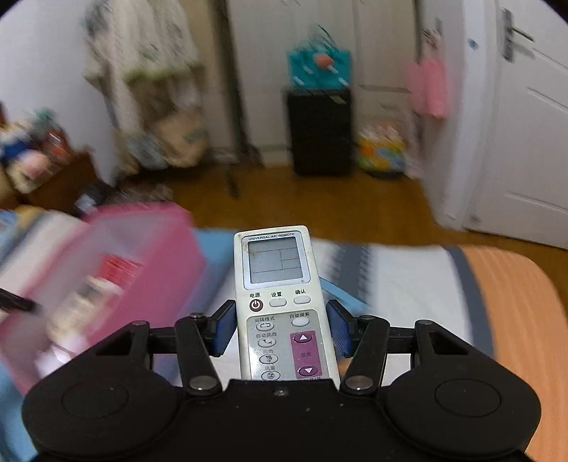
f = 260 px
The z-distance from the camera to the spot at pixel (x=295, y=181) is 1.51 m.
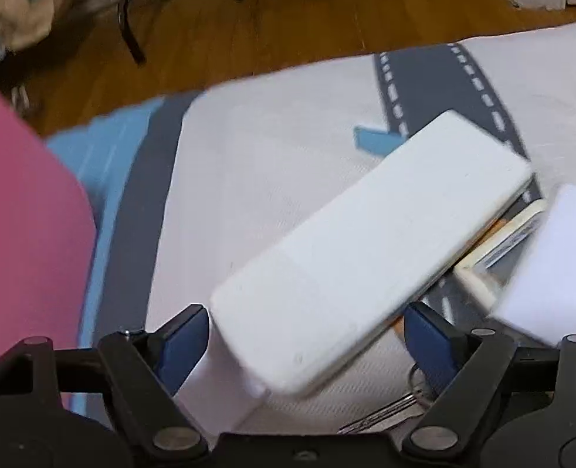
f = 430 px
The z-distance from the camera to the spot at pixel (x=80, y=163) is 0.28 m.
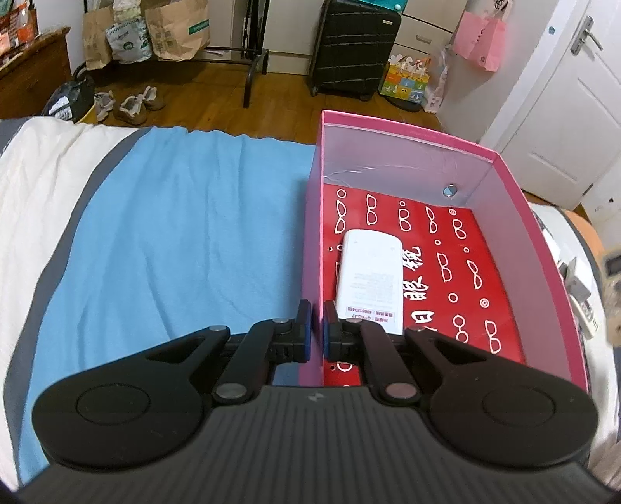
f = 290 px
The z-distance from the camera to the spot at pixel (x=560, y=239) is 0.39 m.
